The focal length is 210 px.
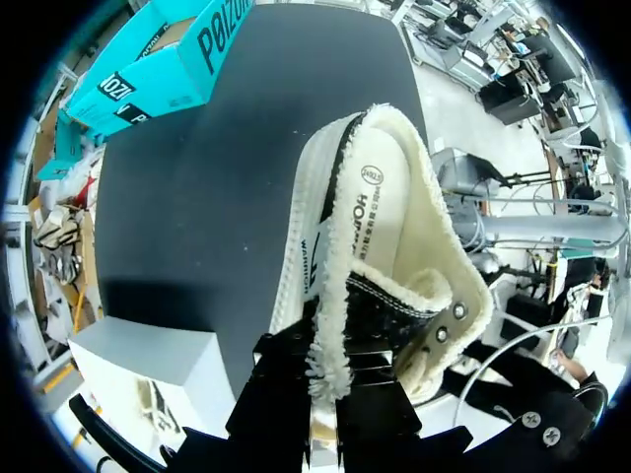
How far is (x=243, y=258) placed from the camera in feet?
0.939

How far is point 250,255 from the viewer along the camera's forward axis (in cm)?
28.8

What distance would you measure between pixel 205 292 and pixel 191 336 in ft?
0.268

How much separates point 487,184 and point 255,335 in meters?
1.336

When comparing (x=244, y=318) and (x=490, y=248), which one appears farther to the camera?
(x=490, y=248)

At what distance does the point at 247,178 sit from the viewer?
28.2 cm

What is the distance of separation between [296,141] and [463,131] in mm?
1763

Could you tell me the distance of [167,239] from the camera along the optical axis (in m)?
0.259

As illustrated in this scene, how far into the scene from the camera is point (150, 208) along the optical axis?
0.250m

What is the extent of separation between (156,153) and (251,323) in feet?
1.074

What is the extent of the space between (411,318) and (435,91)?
192.6 centimetres

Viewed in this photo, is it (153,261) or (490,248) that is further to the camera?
(490,248)

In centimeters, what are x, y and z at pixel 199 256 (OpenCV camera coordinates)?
(-18.0, 2.2, 27.2)

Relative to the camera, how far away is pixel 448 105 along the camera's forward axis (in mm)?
1228

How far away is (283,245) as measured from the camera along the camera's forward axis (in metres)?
0.297

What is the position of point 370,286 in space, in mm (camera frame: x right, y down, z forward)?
(25, 22, 101)

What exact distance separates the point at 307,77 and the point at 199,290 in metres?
0.405

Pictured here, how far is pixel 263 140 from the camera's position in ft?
0.931

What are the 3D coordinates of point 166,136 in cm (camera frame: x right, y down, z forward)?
(-26.2, -17.9, 24.7)

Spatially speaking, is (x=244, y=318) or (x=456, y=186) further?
(x=456, y=186)

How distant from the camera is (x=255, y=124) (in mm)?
279
